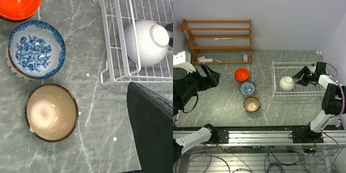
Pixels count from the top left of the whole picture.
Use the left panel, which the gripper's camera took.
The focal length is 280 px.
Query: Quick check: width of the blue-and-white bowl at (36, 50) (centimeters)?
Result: 11.8 cm.
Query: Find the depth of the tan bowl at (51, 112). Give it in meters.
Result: 0.590 m.
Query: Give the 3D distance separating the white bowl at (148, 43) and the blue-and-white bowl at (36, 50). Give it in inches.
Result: 10.1 in.
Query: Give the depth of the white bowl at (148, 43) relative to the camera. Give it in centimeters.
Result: 64.3 cm.
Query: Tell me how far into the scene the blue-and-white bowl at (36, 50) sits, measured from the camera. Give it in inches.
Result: 23.6 in.
